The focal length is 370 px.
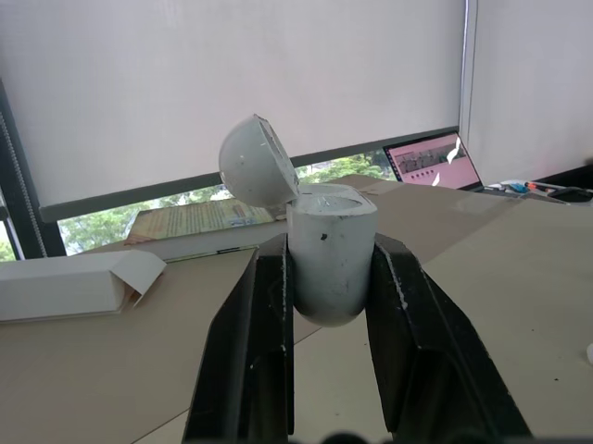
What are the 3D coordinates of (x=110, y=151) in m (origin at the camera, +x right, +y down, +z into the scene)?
(-0.351, -0.132, 0.683)

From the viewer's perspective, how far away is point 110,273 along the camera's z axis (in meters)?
0.35

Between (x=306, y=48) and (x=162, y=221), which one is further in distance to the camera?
(x=306, y=48)

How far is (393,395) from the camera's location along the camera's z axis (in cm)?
6.8

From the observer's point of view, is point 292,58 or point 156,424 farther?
point 292,58

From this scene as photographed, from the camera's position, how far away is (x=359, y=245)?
7.9 cm

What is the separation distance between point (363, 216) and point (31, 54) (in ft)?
2.43

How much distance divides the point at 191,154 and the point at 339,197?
0.74 meters

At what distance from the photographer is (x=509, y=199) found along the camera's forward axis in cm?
59.9

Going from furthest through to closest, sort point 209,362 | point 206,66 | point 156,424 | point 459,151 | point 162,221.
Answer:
point 459,151 → point 206,66 → point 162,221 → point 156,424 → point 209,362

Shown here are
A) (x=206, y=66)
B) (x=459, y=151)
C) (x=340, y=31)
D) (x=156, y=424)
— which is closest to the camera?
(x=156, y=424)

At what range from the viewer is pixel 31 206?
0.60 metres

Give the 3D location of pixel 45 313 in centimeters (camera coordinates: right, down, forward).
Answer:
(-24.1, 8.9, 34.7)

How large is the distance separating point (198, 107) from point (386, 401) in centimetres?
78.6

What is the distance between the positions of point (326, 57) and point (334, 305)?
3.175ft

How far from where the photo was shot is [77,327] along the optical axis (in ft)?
1.09

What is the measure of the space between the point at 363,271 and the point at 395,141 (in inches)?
44.35

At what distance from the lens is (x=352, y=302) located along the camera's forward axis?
0.271 ft

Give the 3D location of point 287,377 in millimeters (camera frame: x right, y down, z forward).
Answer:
(-2, 27, 62)

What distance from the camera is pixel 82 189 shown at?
0.66 metres

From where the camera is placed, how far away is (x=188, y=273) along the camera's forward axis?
43.2 cm

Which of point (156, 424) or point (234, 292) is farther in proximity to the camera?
point (156, 424)

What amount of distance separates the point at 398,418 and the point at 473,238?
0.44m
